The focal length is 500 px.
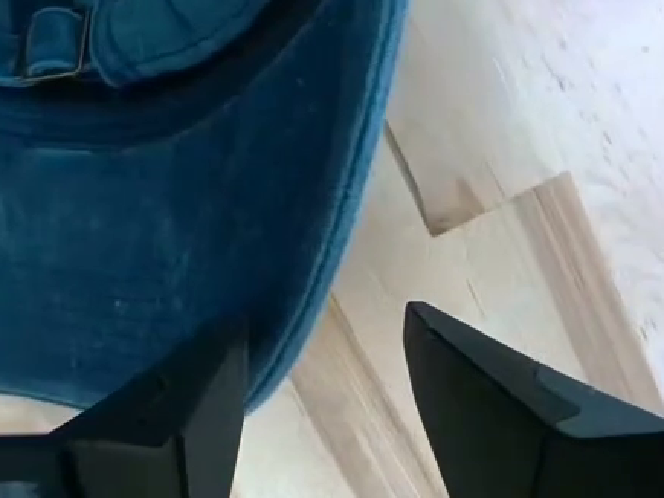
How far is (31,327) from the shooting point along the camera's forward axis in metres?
0.136

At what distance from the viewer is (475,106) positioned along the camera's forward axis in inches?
5.70

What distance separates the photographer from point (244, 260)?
0.125 m

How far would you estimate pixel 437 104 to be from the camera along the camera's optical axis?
0.144 meters

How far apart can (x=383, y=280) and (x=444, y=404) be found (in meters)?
0.062

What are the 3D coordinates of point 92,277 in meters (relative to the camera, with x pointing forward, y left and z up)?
(0.136, 0.068, -0.008)

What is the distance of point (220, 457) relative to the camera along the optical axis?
0.076 meters

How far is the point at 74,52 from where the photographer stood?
0.399 ft

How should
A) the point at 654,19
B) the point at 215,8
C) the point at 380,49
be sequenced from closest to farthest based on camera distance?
the point at 380,49
the point at 215,8
the point at 654,19

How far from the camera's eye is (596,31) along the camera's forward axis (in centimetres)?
14.5

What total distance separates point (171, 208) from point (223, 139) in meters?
0.024

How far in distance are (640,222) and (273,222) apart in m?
0.111

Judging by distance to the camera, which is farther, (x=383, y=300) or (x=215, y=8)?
(x=383, y=300)

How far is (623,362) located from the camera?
160mm

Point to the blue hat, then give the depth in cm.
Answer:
(32, 234), 13.3 cm

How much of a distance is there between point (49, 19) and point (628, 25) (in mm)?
158

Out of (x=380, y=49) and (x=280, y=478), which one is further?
(x=280, y=478)

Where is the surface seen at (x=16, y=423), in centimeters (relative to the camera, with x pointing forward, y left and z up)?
(14.3, 9.7, -5.4)
